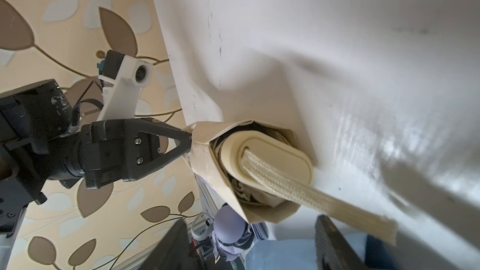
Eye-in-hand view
Q: Quick one: lateral offset from the jaws to the beige handle at <257, 168>?
A: That's 0.2 in right.
Q: What advance is still needed to bring the fingertips level with the beige handle at <257, 168>?
A: Still 0.8 in.
Q: From the end effector's own viewpoint, up or down to point at the beige handle at <257, 168>?
A: Head up to aim at the beige handle at <257, 168>.
